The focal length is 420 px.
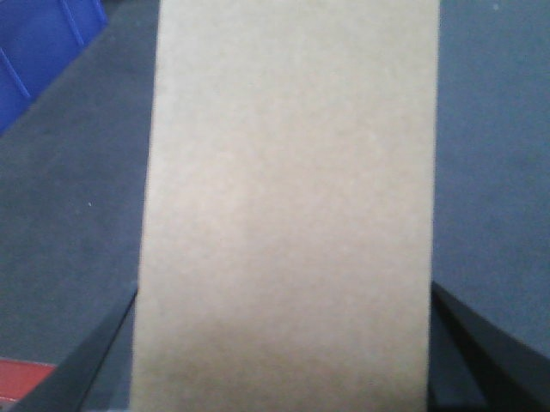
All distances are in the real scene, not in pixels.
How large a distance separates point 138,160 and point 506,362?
0.574 meters

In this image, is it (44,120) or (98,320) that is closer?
(98,320)

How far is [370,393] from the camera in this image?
0.077 meters

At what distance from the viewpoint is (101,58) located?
2.830 feet

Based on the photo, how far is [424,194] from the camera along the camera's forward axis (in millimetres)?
79

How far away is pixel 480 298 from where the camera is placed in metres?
0.385

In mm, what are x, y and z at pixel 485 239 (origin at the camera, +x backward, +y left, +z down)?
(-428, -211, 48)

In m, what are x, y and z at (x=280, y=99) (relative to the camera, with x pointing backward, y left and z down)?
(-0.081, -0.001, -0.018)

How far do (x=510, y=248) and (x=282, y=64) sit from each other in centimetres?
41.3

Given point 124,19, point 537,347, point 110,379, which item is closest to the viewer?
point 110,379

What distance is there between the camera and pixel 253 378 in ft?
0.253

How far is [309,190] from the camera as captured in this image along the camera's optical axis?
0.260 feet

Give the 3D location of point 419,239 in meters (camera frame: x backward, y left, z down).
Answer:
(-0.079, -0.027, 0.009)

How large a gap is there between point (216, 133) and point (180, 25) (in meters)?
0.022

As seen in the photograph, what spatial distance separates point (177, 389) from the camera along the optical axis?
0.253 ft

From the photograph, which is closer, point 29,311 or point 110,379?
point 110,379

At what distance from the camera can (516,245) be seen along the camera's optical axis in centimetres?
41.8

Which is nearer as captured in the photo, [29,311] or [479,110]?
[29,311]

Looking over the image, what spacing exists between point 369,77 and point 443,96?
1.865 ft

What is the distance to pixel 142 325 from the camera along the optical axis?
0.079 meters

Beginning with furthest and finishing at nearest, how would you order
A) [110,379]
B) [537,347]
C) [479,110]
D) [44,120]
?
[44,120]
[479,110]
[537,347]
[110,379]

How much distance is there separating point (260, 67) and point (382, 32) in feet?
0.080

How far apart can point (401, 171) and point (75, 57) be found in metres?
0.889
